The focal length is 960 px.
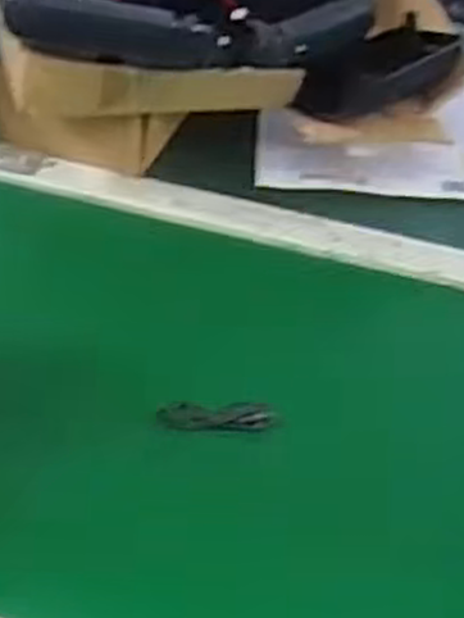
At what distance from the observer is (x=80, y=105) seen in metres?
0.778

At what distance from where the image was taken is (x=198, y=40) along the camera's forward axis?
741mm

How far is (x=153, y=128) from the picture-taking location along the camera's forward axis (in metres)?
0.831

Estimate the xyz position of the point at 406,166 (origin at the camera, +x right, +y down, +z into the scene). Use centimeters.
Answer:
(16.0, -12.9, 90.0)

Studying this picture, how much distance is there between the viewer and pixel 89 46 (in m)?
0.731

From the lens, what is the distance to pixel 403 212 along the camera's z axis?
3.000 ft

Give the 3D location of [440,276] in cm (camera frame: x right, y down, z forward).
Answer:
(17.3, -2.6, 80.6)

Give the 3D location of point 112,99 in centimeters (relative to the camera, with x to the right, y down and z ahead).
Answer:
(-9.4, -16.2, 77.4)

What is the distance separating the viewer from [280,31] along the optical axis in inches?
30.72

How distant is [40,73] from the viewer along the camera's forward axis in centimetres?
74.4

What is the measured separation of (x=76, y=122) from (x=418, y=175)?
310 mm

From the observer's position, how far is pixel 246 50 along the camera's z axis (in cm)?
76.8

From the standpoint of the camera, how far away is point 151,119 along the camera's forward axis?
0.823m
